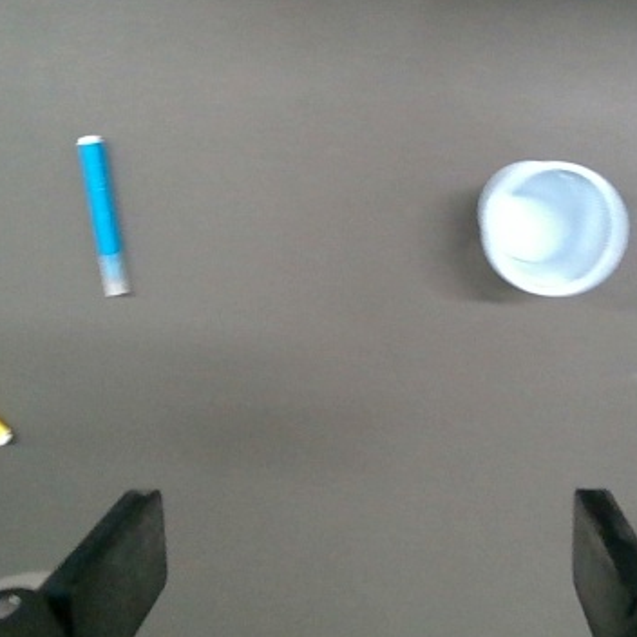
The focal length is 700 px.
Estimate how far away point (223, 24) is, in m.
0.56
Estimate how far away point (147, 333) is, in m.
0.60
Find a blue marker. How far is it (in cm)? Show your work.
Pixel: (93, 151)
Opposite edges: (90, 137), (118, 294)
Apparent span = sqrt((118 - 90)^2 + (294 - 137)^2) = 159 px
Actual span ≈ 13.3 cm
Distance = focal length * actual span / apparent span = 700 * 13.3 / 159 = 58.6 cm
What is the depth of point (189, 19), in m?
0.56
